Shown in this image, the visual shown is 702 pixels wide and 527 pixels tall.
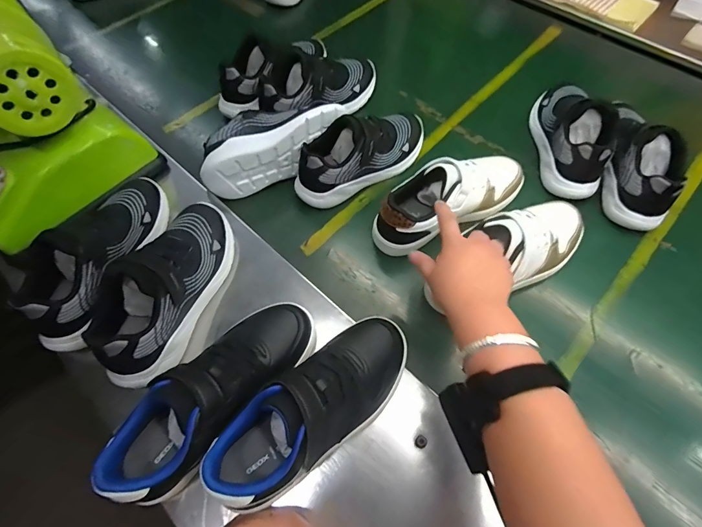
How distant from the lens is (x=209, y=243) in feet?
1.502

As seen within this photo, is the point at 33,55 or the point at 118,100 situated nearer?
the point at 33,55

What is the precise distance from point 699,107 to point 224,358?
1092 mm

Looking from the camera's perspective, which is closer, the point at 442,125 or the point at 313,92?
the point at 313,92

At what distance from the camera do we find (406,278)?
55.4cm

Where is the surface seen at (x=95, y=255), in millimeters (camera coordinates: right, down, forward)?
(-280, -9, 410)

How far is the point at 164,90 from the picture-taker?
1.090m

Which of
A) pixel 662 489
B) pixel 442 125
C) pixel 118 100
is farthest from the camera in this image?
pixel 118 100

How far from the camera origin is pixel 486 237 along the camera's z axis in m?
0.402

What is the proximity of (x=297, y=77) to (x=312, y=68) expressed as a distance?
3.9cm

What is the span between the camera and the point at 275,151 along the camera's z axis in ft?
1.756

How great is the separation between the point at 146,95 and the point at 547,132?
0.698 metres

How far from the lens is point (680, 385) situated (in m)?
0.426

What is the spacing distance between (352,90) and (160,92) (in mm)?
746

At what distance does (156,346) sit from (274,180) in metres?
0.294

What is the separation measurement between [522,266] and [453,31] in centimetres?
80.5

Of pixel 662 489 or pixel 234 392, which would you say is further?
pixel 662 489

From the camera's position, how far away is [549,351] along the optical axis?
457 mm

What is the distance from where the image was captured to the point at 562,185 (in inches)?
21.75

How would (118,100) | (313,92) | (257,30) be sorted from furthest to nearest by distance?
1. (257,30)
2. (118,100)
3. (313,92)

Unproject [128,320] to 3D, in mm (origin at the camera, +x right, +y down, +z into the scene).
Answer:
(-252, 64, 424)

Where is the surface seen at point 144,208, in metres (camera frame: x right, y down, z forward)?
(-0.263, -0.070, 0.476)

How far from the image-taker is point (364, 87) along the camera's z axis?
2.125ft
